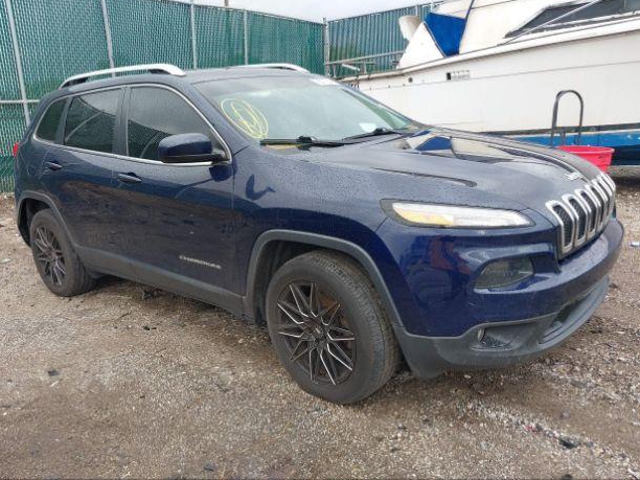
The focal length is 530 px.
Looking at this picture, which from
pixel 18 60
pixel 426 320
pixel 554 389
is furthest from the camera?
pixel 18 60

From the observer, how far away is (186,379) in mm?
3148

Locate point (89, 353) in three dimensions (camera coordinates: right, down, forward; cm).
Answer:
(-154, 76, 353)

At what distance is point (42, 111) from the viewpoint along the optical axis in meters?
4.56

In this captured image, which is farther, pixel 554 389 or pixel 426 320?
pixel 554 389

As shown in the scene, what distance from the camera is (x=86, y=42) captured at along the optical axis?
9370 millimetres

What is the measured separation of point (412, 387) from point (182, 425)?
1.25 metres

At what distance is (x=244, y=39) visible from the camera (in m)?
12.1

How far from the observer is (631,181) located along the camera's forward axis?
832 centimetres

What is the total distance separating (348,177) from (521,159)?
3.18 feet

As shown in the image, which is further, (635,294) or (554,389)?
(635,294)

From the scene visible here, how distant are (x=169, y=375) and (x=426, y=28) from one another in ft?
24.7

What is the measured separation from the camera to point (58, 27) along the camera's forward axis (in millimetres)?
9002

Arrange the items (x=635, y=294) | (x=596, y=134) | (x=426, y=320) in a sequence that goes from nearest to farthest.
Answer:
(x=426, y=320) → (x=635, y=294) → (x=596, y=134)

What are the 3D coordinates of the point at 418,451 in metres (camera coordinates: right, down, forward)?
(0.46, 0.97, 2.43)

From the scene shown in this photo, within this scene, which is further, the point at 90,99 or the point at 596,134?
the point at 596,134

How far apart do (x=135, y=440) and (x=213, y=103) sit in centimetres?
192

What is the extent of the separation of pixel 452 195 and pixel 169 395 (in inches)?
75.4

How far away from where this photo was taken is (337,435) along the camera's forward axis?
257cm

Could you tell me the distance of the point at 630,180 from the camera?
8.41 metres

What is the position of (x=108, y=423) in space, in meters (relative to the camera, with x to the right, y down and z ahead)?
(-1.11, 0.96, 2.77)

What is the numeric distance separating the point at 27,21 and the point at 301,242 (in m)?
8.39

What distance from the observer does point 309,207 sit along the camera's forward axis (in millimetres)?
2571
